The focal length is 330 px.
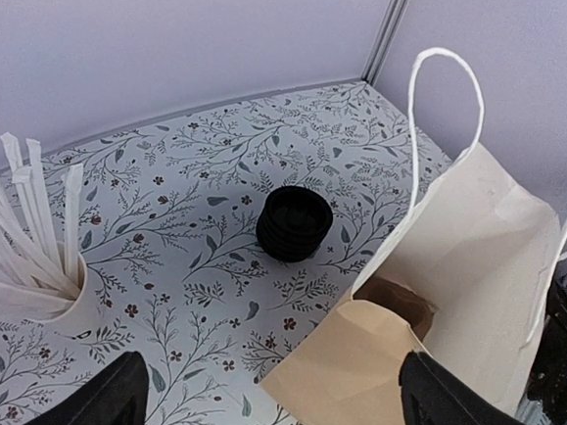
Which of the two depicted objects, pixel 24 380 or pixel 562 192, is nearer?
pixel 24 380

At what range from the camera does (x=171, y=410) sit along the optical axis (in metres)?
0.31

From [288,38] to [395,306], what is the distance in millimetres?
550

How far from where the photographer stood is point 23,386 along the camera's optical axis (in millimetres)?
273

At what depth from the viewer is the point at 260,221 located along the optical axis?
0.43 m

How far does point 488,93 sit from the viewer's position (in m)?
0.61

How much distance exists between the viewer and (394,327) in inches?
5.67

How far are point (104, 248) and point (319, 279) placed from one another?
0.984ft

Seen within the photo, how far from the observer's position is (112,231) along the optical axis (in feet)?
1.40

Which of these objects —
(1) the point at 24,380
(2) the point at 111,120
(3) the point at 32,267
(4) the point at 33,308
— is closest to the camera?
(4) the point at 33,308

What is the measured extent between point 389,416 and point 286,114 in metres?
0.59

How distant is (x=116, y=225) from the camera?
433 millimetres

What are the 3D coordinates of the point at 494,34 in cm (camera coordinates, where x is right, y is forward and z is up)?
(45.3, 54.5, 37.4)

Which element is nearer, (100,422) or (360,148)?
(100,422)

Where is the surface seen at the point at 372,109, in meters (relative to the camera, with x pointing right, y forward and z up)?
(0.213, 0.749, 0.244)

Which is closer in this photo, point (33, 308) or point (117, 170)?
point (33, 308)

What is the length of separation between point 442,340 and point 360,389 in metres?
0.16

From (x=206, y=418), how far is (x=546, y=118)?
78.2 cm

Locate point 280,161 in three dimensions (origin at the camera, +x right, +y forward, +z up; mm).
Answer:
(-5, 574, 89)

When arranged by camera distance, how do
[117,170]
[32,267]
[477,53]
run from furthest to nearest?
[477,53] → [117,170] → [32,267]

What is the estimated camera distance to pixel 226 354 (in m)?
0.37

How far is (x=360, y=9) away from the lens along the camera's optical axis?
26.18 inches

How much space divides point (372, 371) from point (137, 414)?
13.9cm
